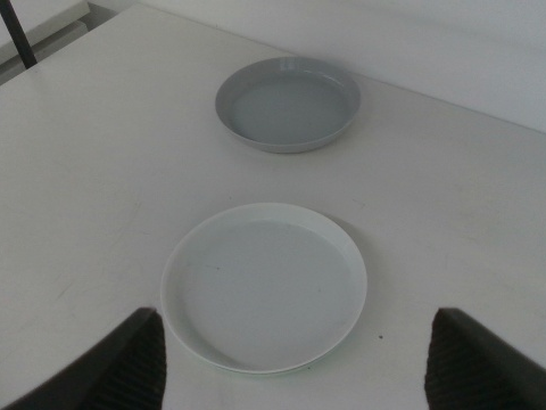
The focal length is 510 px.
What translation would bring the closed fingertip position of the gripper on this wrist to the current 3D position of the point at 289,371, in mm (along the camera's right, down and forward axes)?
(8, 100, 291)

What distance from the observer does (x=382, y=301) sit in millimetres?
462

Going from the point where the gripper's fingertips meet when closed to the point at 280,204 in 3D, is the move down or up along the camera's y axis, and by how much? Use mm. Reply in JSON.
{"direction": "up", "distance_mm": 33}

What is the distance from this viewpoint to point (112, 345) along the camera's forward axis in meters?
0.095

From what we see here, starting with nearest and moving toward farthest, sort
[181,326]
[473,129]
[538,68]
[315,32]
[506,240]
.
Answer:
[181,326] → [506,240] → [538,68] → [473,129] → [315,32]

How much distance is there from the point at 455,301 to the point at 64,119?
52.4 cm

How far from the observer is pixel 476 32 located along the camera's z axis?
0.589m

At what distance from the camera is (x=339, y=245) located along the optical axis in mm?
498

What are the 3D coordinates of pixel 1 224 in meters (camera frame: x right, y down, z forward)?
(-0.294, 0.022, 0.555)

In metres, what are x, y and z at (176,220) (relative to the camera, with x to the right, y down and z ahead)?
(-0.102, 0.016, 0.542)

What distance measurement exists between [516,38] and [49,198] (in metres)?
0.544

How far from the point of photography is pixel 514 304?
45.2 cm

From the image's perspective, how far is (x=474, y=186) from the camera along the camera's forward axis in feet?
1.804

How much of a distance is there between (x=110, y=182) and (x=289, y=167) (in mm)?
205

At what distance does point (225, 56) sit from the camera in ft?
2.465

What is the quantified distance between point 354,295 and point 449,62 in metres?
0.334

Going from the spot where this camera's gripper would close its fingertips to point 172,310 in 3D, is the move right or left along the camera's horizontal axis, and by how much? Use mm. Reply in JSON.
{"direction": "left", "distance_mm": 94}

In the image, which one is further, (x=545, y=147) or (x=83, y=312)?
(x=545, y=147)

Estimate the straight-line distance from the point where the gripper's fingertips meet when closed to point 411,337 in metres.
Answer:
0.346

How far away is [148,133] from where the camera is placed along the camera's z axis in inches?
25.23

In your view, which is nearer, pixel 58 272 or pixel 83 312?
pixel 83 312

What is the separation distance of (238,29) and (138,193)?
0.357m

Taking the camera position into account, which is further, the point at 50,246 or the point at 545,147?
the point at 545,147

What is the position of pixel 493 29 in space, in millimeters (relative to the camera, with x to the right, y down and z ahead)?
(243, -194, 575)

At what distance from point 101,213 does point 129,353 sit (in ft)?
1.608

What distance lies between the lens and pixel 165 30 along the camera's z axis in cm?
81.4

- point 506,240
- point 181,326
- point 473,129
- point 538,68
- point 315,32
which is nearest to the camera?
point 181,326
